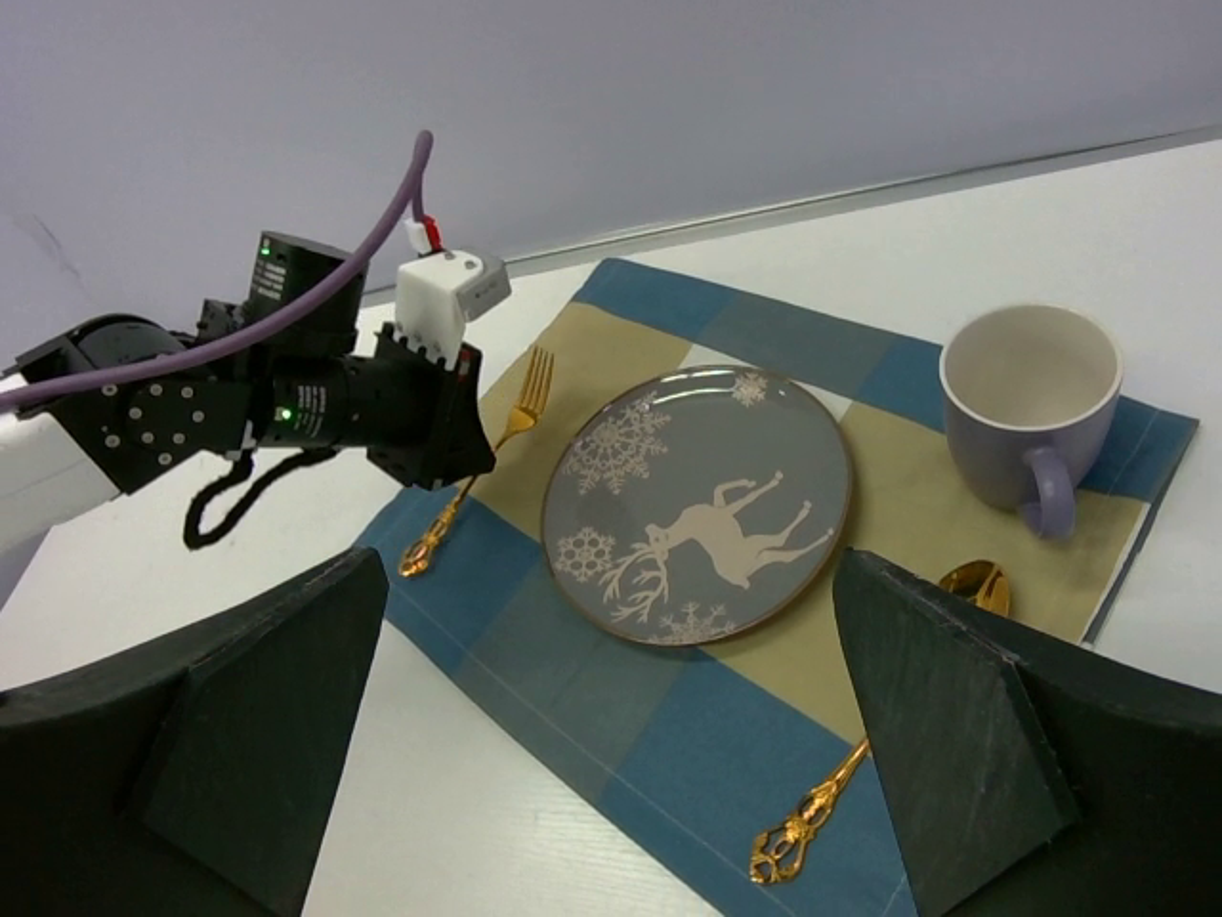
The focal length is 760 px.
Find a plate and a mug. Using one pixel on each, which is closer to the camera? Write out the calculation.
Plate: at (697, 501), depth ≈ 50.9 cm
Mug: at (1028, 373), depth ≈ 40.4 cm
Compare the depths: 40.4 < 50.9
Answer: mug
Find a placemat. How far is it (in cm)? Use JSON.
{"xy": [694, 746], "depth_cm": 42.4}
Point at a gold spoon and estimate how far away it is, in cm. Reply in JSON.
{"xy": [778, 851], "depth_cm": 38.0}
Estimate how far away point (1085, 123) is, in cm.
57.3
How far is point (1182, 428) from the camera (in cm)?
41.8
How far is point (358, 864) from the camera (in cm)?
46.1
